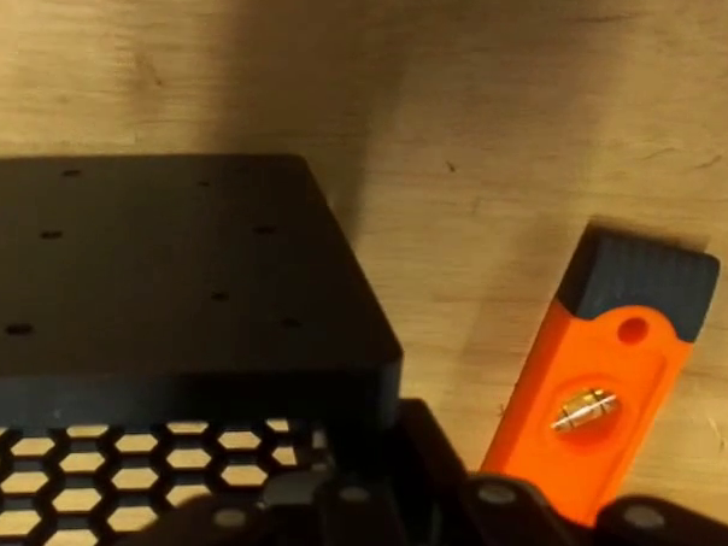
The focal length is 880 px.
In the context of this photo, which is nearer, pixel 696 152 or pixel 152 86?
pixel 152 86

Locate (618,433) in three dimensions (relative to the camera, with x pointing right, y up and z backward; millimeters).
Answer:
(82, -53, -307)

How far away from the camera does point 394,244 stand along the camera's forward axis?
28.8 cm

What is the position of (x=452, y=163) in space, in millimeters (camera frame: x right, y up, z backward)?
(26, 33, -280)

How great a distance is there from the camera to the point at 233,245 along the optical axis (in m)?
0.196

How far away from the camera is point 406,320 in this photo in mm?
299

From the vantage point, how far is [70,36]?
25.0 cm

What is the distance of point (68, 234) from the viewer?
0.197 metres

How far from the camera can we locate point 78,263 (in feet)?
0.594

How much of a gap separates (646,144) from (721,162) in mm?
24

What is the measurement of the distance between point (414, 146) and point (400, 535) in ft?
0.583

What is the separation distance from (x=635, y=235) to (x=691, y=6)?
0.222 feet

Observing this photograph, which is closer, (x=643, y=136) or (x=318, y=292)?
(x=318, y=292)

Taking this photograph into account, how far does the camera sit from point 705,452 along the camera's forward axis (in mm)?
334

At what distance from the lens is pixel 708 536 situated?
0.123 m

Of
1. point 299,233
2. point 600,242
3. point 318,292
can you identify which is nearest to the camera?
point 318,292

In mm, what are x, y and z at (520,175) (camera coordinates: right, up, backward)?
(46, 29, -284)

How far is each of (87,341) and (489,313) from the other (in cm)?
17.8

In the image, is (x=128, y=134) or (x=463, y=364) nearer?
(x=128, y=134)

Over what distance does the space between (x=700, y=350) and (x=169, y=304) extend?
0.213m

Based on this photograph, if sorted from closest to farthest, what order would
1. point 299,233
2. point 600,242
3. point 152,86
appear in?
point 299,233, point 152,86, point 600,242

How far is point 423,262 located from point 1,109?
0.139 m

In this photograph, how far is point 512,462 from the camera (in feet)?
1.012
